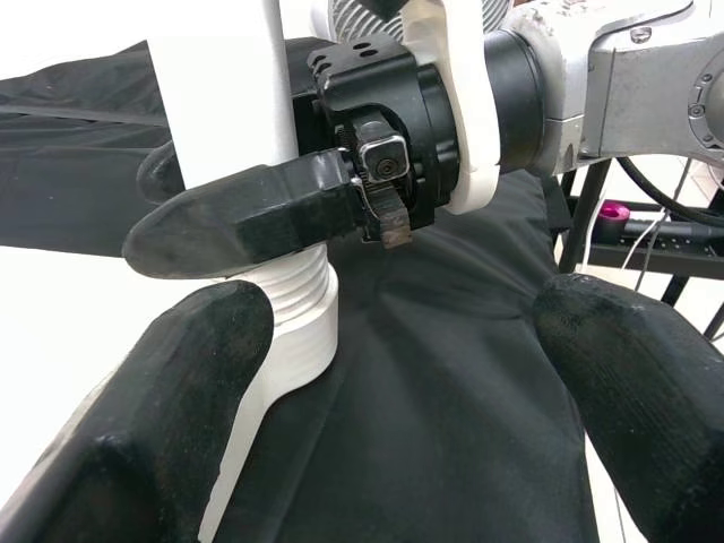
Tell me the distance between the camera and the point at (389,95). In cm, please. Roughly is fine.
~12 centimetres

From where this photo was taken, how far away is the point at (546,252) in cm? Roughly is fine.
~26 centimetres

How much distance separates the camera from the point at (234,242) in cm? Roughly is fine.
~11 centimetres

In this image, is the point at (352,372) over 30 centimetres away from the camera? Yes or no?
No

Tell me whether the point at (598,151) is closer to the camera than the point at (169,403). Yes or no?
No

